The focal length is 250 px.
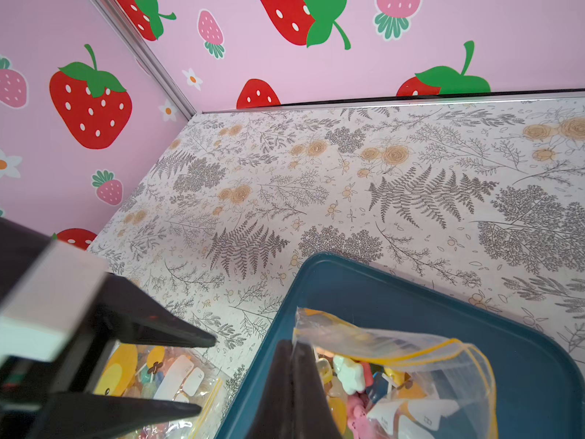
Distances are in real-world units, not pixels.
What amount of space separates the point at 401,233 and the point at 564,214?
0.543 feet

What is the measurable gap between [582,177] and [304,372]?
0.399 m

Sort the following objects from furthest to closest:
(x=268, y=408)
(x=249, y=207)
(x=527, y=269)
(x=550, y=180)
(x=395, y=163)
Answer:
1. (x=249, y=207)
2. (x=395, y=163)
3. (x=550, y=180)
4. (x=527, y=269)
5. (x=268, y=408)

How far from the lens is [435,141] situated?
0.385 meters

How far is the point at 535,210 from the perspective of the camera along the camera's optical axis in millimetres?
283

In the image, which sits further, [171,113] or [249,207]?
[171,113]

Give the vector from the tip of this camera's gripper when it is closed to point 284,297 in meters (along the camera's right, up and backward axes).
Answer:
(-0.011, -0.047, -0.230)

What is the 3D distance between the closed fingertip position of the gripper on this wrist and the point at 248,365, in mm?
254

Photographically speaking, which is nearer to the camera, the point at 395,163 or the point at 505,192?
the point at 505,192

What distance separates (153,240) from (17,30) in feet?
1.580

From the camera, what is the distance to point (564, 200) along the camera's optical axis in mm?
277

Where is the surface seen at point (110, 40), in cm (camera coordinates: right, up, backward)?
(-46.7, 43.0, -62.0)

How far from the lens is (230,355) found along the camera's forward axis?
32.9 centimetres

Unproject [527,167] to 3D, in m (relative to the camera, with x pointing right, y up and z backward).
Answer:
(0.298, 0.062, -0.311)

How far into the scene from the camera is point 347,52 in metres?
0.469

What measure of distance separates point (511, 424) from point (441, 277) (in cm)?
12.3

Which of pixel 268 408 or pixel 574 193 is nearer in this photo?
pixel 268 408

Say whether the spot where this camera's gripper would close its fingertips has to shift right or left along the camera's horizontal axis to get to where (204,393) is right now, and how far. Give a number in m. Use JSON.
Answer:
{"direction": "left", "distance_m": 0.109}

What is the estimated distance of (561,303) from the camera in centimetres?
23.4

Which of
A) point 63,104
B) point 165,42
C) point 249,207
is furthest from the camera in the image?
point 165,42

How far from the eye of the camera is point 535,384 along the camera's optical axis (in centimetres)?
21.1

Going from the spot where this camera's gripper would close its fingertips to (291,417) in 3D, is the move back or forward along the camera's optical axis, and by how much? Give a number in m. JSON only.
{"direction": "back", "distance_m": 0.030}

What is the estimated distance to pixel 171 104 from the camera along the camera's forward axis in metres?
0.775

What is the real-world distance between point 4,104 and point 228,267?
0.577 metres

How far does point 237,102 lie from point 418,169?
21.32 inches

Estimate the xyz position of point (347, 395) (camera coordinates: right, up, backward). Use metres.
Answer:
(0.043, -0.128, -0.195)

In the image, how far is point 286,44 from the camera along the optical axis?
0.508 metres
